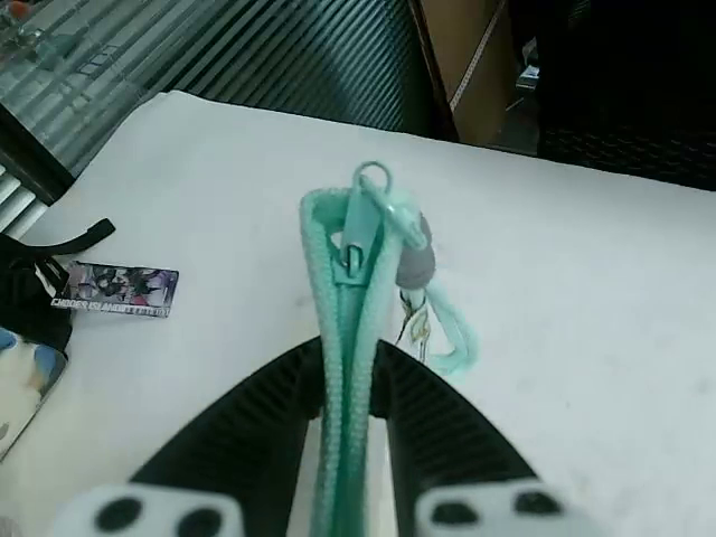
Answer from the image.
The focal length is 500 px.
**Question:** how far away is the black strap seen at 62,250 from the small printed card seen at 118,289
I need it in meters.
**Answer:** That's roughly 0.120 m.

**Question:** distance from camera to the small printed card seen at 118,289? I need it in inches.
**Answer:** 18.5 in.

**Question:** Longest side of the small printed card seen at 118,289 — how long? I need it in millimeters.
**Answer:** I'd say 93 mm.

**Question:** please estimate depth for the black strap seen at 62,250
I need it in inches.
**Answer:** Approximately 21.1 in.

